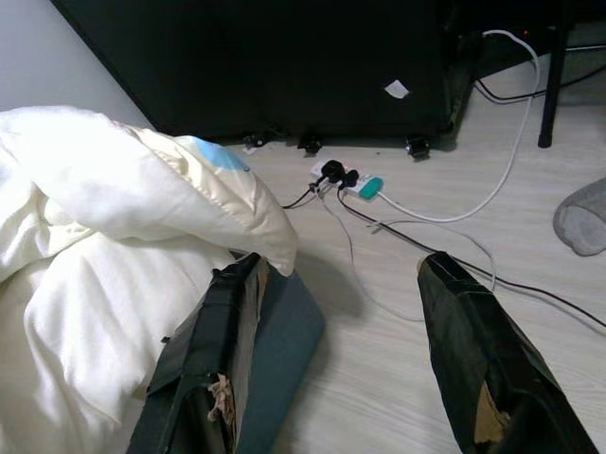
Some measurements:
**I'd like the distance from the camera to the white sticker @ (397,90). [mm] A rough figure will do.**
747 millimetres.

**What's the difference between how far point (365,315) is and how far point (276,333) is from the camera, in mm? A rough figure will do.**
140 millimetres.

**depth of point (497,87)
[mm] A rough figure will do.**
899 millimetres.

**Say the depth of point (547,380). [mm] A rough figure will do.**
63 millimetres.

